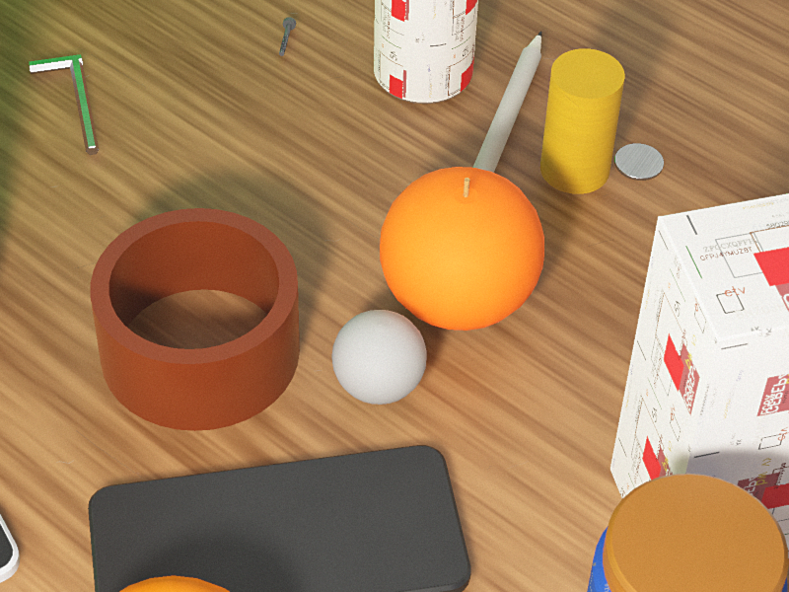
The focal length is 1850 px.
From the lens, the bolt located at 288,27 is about 1.006 m away.
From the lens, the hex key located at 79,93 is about 0.967 m away.
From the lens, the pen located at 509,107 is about 0.961 m away.
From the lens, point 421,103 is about 0.971 m away.
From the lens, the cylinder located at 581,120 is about 0.898 m away.
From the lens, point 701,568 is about 0.651 m away.
